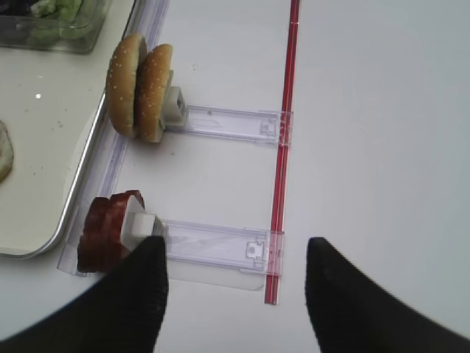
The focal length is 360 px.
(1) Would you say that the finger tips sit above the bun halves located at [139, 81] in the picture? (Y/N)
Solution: N.
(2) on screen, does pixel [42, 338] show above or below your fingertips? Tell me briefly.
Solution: Pixel [42, 338] appears below the fingertips in the picture.
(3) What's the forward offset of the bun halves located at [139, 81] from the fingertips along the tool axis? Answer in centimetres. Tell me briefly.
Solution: Around 22.0 centimeters forward.
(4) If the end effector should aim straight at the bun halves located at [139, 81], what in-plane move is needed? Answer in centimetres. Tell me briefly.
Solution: Approximately 8.3 centimeters to the left and 2.7 centimeters up.
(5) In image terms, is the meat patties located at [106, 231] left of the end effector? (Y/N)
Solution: Y
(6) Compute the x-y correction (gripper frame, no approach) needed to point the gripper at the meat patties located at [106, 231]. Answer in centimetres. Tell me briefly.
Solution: Shift 9.5 centimeters to the left and 6.8 centimeters down.
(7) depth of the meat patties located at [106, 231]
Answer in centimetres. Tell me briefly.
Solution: 26.6 centimeters from the camera.
